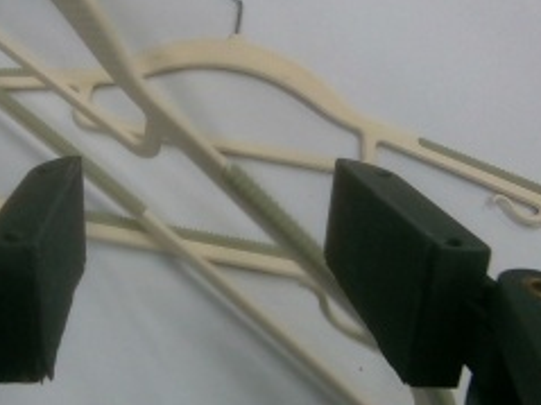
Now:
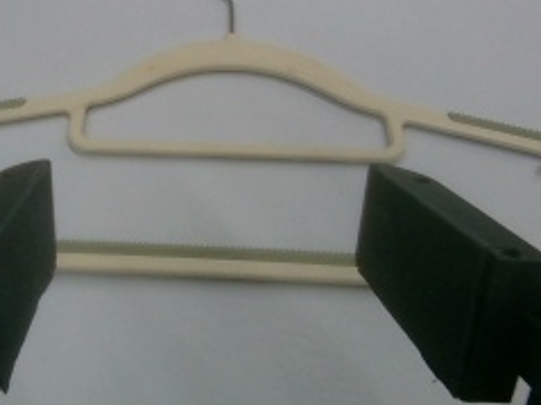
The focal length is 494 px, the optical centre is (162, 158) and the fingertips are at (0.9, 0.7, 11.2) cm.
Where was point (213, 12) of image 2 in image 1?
[223, 11]
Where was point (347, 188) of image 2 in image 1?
[317, 193]
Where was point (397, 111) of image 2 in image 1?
[373, 130]
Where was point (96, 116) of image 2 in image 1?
[101, 95]
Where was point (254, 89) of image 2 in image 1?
[249, 90]
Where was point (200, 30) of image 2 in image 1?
[207, 27]
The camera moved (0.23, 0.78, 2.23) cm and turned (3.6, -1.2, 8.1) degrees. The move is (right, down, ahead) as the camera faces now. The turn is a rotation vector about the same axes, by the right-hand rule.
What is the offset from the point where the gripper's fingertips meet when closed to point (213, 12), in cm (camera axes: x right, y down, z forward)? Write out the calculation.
Match in image 1: (223, 11)
Lens distortion: small
Without the rotation = (223, 11) rotated by (-3.6, 1.2, -8.1) degrees = (214, 36)
Disparity in y = 36 − 12 = 24 px
Pixels from centre = 36 − 158 = -122 px
Depth = (focal length × move down − pixels from centre × move ahead) / disparity = (494 × 0.78 − (-122) × 2.23) / 24 = (385.32 − (-272.06)) / 24 = 657.38 / 24 = 27.4 cm
Right of the camera = (x − centre x) × depth / focal length = (213 − 162) × 27.4 / 494 = 2.8 cm
Down from the camera = (y − centre y) × depth / focal length = (12 − 158) × 27.4 / 494 = -8.1 cm
Offset = (right, down, depth) − fingertips = (2.8, -8.1, 27.4) − (0.9, 0.7, 11.2) = (1.9, -8.8, 16.2) cm
Would closing now pinch that exact spot? no
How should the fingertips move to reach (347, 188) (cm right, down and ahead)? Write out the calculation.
Match in image 1: (317, 193)
Lens distortion: small
Without the rotation = (317, 193) rotated by (-3.6, 1.2, -8.1) degrees = (335, 201)
Disparity in y = 201 − 188 = 13 px
Pixels from centre = 201 − 158 = 43 px
Depth = (focal length × move down − pixels from centre × move ahead) / disparity = (494 × 0.78 − 43 × 2.23) / 13 = (385.32 − 95.89) / 13 = 289.43 / 13 = 22.3 cm
Right of the camera = (x − centre x) × depth / focal length = (347 − 162) × 22.3 / 494 = 8.4 cm
Down from the camera = (y − centre y) × depth / focal length = (188 − 158) × 22.3 / 494 = 1.4 cm
Offset = (right, down, depth) − fingertips = (8.4, 1.4, 22.3) − (0.9, 0.7, 11.2) = (7.5, 0.7, 11.1) cm
Would closing now pinch that exact spot? no
